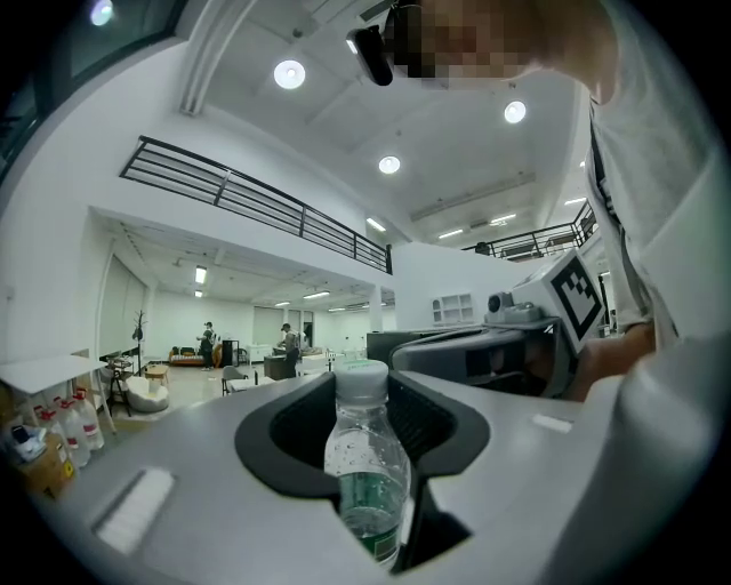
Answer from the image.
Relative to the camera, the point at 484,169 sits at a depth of 3.9m.
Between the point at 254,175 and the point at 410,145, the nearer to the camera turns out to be the point at 254,175.
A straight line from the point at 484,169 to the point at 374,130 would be 3.5m long.
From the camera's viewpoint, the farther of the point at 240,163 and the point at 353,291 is the point at 353,291.
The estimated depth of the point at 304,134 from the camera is 2.8m.
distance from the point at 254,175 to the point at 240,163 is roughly 0.3m
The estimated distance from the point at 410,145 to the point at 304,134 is 2.7m.
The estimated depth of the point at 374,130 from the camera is 3.3m.
